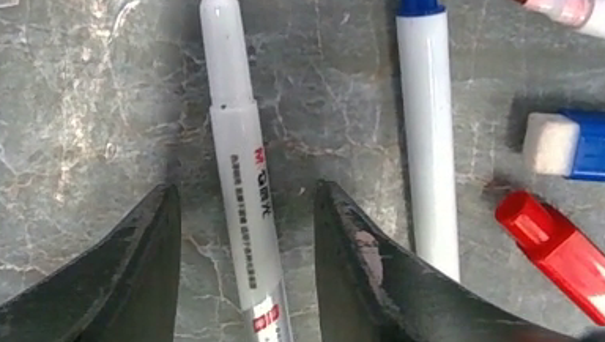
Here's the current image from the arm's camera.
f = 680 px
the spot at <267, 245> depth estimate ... 14.8 cm
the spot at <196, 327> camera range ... 16.2 cm
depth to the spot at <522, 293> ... 16.5 cm
